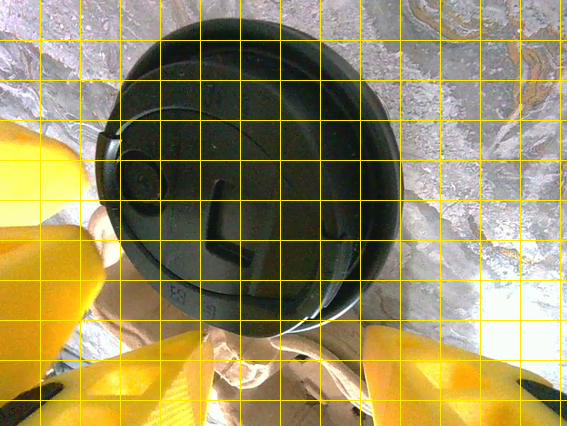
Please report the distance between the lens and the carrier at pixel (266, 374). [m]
0.182
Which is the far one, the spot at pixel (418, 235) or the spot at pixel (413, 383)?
spot at pixel (418, 235)
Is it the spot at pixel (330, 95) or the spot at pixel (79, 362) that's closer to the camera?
spot at pixel (330, 95)
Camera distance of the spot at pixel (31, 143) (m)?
0.093
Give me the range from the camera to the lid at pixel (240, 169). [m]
0.075
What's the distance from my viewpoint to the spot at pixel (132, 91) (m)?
0.078
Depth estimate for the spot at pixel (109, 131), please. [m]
0.086
